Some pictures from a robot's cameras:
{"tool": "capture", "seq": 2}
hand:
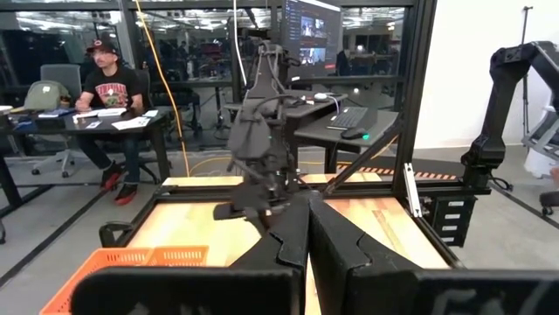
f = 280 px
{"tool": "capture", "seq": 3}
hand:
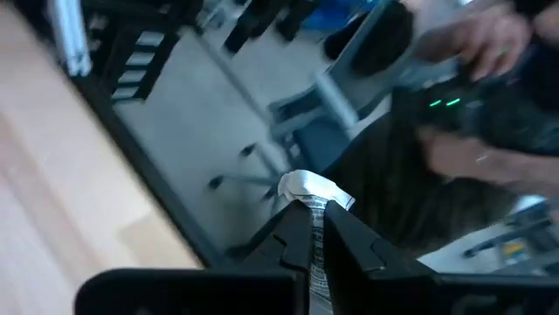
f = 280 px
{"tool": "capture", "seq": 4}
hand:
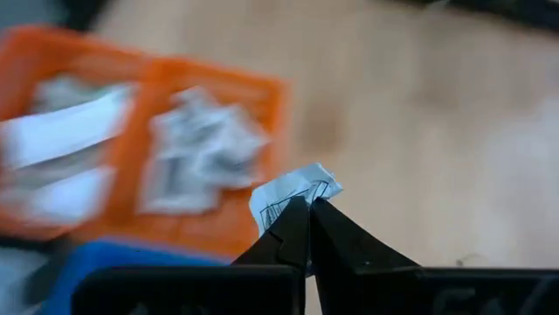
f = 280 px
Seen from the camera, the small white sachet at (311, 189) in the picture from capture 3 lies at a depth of 10cm.
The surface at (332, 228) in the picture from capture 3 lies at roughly 8cm from the camera.
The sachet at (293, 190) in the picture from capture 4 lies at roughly 10cm from the camera.
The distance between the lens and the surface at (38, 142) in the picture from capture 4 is 22cm.
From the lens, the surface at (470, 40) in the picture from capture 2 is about 285cm away.
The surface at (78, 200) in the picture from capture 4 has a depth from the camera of 18cm.
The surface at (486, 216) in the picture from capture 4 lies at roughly 29cm from the camera.
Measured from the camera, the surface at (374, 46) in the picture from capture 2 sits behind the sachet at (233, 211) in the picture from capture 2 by 287cm.
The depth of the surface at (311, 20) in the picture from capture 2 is 128cm.
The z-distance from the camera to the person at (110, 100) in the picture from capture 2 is 224cm.
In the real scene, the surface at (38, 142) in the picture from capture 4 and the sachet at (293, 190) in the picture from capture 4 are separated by 23cm, point to point.
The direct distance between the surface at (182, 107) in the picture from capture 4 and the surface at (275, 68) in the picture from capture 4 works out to 12cm.
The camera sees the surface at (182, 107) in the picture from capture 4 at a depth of 26cm.
